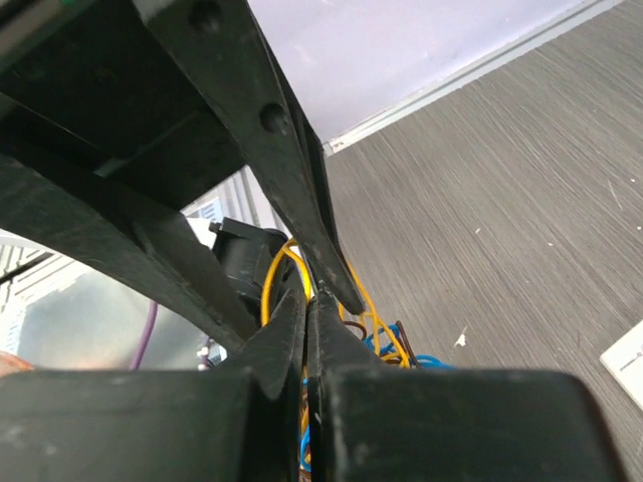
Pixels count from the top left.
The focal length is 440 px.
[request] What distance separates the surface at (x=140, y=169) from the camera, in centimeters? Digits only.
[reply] 14.1
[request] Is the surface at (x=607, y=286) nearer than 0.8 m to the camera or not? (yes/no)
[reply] yes
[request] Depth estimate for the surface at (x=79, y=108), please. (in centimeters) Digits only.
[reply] 11.2
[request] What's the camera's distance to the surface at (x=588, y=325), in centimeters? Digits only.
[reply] 36.5
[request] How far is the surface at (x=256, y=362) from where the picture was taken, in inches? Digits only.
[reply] 3.3
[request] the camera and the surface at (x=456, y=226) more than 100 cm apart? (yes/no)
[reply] no
